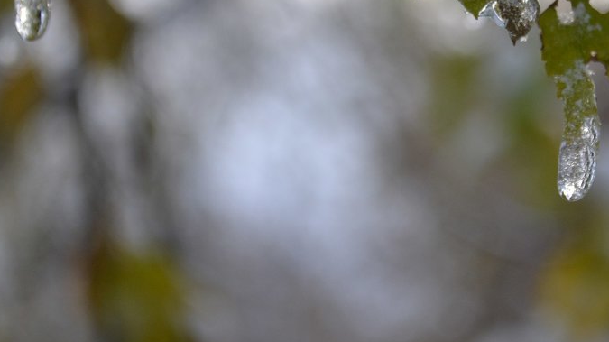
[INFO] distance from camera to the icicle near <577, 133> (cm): 13.3
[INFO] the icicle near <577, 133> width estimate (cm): 0.4
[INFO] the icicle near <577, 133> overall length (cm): 1.4
